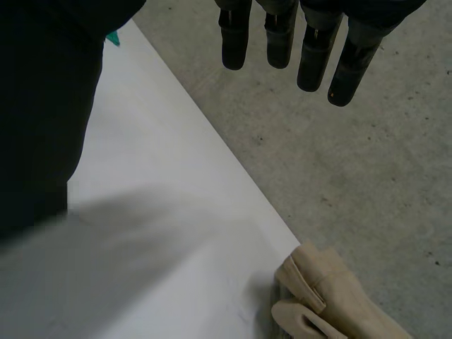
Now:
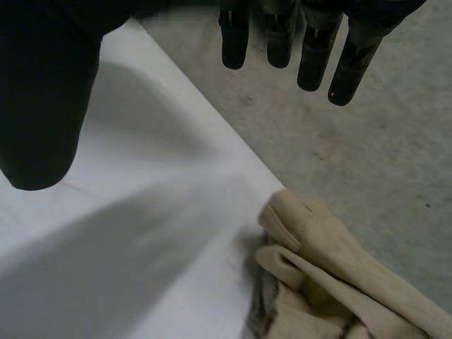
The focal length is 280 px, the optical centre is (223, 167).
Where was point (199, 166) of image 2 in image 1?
[213, 206]
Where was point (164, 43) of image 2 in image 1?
[182, 78]
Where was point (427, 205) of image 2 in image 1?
[437, 263]
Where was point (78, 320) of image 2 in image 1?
out of view
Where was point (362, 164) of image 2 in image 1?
[371, 215]
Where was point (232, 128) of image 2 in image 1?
[241, 166]
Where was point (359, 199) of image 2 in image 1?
[366, 250]
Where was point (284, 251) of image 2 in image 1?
[308, 313]
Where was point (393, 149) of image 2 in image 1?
[403, 202]
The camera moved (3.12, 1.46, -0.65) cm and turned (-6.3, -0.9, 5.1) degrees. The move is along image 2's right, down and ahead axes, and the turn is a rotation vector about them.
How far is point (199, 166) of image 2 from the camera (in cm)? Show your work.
Match in image 1: (213, 206)
Lens distortion: small
Corrected for the turn = (213, 206) rotated by (6.3, 0.9, -5.1) degrees = (220, 176)
Shift in x = 220 - 199 = 21 px
Pixels from centre = 220 - 223 = -3 px
Depth = (focal length · move right - pixels from centre · move ahead) / shift = (280 · 3.12 - (-3) · (-0.65)) / 21 = (873.6 - 1.95) / 21 = 871.65 / 21 = 41.5 cm
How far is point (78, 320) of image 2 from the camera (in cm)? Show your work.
Match in image 1: out of view, so can't triangulate
Depth ≈ 17.6 cm
